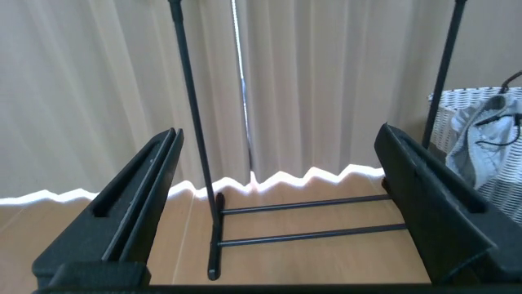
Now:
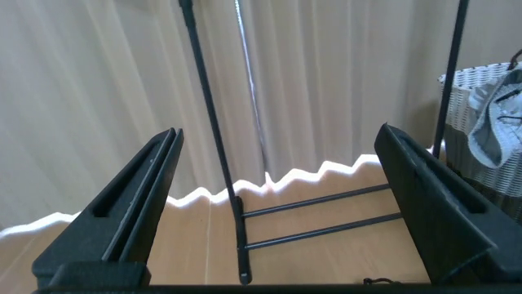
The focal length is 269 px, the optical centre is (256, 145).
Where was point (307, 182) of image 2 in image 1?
[292, 186]
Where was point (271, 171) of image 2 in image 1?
[256, 171]
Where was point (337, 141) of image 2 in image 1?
[325, 148]
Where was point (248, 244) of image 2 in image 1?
[222, 241]
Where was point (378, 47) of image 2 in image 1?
[373, 59]
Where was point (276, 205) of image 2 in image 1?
[257, 205]
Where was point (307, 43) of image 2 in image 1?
[301, 48]
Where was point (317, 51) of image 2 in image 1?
[311, 57]
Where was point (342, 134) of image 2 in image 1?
[330, 142]
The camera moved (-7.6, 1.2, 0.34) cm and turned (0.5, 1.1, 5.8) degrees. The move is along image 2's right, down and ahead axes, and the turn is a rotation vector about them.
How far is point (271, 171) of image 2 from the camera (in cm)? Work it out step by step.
Same point in image 1: (256, 171)
Lens distortion: small
Without the rotation = (256, 171) rotated by (-0.5, -1.1, -5.8) degrees = (254, 173)
Parallax in x = 254 − 271 = -17 px
Pixels from centre = 254 − 256 = -2 px
Depth = (focal length × move right − pixels from centre × move ahead) / parallax = (269 × (-7.6) − (-2) × 0.34) / (-17) = (-2044.4 − (-0.68)) / (-17) = -2043.72 / (-17) = 120.2 cm
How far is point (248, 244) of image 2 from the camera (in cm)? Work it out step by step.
Same point in image 1: (222, 241)
Lens distortion: small
Without the rotation = (222, 241) rotated by (-0.5, -1.1, -5.8) degrees = (227, 247)
Parallax in x = 227 − 248 = -21 px
Pixels from centre = 227 − 256 = -29 px
Depth = (focal length × move right − pixels from centre × move ahead) / parallax = (269 × (-7.6) − (-29) × 0.34) / (-21) = (-2044.4 − (-9.86)) / (-21) = -2034.54 / (-21) = 96.9 cm
